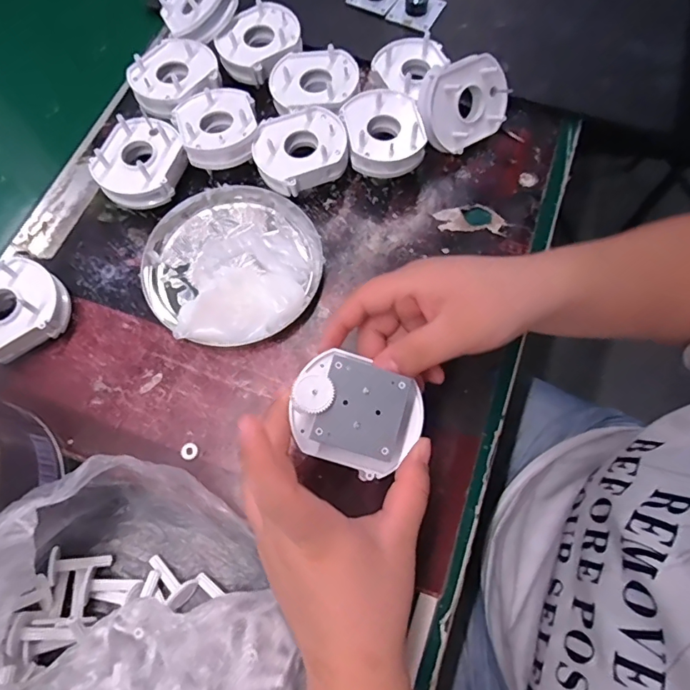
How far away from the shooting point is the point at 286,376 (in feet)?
1.069

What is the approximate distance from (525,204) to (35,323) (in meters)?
0.365

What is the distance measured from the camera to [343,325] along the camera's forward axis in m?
0.260

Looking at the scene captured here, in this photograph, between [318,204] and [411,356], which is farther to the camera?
[318,204]

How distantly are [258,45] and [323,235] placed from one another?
0.189 m

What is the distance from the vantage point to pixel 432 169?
15.19 inches

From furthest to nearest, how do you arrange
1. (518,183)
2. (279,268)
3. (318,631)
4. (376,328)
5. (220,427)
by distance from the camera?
(518,183), (279,268), (220,427), (376,328), (318,631)

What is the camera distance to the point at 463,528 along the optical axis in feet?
0.958

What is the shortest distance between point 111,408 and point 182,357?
0.057 m

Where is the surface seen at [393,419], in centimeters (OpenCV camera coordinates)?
(2.4, 3.7, 23.5)

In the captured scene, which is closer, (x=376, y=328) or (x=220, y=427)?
(x=376, y=328)

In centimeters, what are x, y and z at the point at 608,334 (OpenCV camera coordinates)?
(17.2, -0.7, 30.6)

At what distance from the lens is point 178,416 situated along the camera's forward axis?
0.316 meters

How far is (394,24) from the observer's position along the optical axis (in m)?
0.432

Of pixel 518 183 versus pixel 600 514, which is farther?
pixel 518 183

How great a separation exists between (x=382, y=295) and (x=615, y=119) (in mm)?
289

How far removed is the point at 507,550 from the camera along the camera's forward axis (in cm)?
39.7

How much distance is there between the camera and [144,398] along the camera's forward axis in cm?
32.0

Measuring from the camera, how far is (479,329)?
249mm

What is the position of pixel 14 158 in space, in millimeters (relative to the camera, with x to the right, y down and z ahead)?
(-598, -338, 851)

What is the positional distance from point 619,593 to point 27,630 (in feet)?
1.035

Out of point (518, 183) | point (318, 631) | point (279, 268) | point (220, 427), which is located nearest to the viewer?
point (318, 631)

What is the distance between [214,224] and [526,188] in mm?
251
